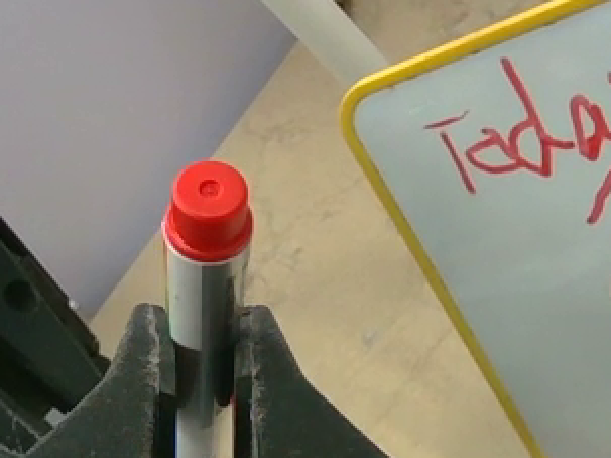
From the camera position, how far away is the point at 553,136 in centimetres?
30.7

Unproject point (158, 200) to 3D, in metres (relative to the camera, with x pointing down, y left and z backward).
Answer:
(-0.028, 0.146, -0.857)

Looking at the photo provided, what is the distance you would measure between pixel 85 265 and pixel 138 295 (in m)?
0.074

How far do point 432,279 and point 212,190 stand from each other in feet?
0.899

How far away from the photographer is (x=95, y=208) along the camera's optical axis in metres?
0.826

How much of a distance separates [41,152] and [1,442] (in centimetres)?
60.4

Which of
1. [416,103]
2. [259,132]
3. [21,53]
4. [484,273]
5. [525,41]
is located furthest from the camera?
[259,132]

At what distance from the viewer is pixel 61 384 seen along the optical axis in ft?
0.750

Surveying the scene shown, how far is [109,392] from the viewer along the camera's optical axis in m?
0.106

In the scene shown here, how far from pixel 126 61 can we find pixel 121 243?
175 millimetres

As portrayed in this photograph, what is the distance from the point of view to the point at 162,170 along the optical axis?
2.793 ft

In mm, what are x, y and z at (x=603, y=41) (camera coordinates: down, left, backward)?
(-58, -91, -280)

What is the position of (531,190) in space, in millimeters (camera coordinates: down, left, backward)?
(-14, -80, -323)

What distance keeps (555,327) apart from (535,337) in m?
0.010

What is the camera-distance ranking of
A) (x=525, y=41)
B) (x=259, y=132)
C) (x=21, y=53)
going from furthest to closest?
(x=259, y=132), (x=21, y=53), (x=525, y=41)

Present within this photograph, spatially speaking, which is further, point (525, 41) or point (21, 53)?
point (21, 53)

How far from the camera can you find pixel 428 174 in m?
0.340

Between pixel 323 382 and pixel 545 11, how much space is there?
0.339m

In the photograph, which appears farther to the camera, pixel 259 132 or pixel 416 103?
pixel 259 132

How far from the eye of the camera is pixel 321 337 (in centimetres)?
59.7

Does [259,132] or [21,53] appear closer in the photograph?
[21,53]

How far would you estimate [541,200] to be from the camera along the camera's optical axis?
32.4 cm

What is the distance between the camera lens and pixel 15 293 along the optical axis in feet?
0.755
